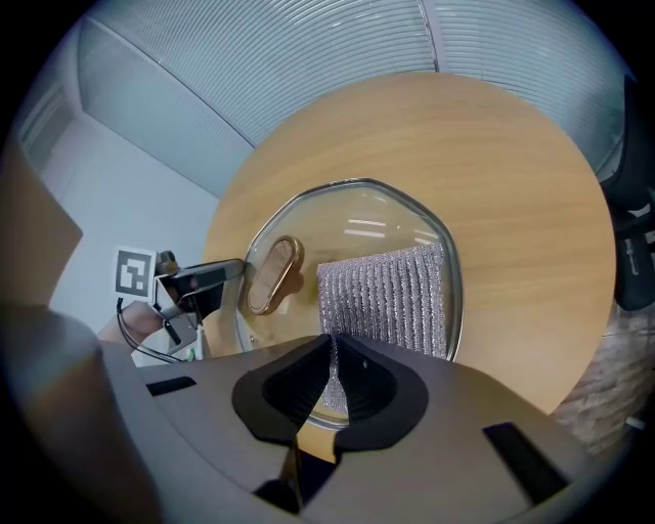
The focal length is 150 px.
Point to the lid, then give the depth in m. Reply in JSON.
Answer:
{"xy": [337, 221], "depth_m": 0.199}

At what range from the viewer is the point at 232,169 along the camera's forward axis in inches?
39.28

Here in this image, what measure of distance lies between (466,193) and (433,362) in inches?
6.86

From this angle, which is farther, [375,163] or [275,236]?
[275,236]

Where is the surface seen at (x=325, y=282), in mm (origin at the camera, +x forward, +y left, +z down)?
(117, 6, 18)

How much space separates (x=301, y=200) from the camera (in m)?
0.245

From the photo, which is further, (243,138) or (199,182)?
(199,182)

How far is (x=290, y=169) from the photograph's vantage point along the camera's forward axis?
30.4 cm

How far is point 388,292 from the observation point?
10.1 centimetres

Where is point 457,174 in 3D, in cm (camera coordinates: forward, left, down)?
(14.2, -15.0, -10.3)

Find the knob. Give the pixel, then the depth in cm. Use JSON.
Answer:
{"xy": [271, 275], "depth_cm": 12.4}

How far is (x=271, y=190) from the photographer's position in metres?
0.308

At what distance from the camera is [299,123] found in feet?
1.297

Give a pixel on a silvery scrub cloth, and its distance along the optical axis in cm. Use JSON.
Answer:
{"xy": [387, 298], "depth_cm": 10.1}

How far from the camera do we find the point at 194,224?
1.321 meters

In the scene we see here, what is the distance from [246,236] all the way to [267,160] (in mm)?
260

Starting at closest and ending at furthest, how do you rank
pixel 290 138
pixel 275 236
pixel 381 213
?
pixel 381 213
pixel 275 236
pixel 290 138

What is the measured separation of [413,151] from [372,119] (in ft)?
0.501

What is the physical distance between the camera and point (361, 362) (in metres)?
0.073

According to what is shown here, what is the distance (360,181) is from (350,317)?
0.174 metres
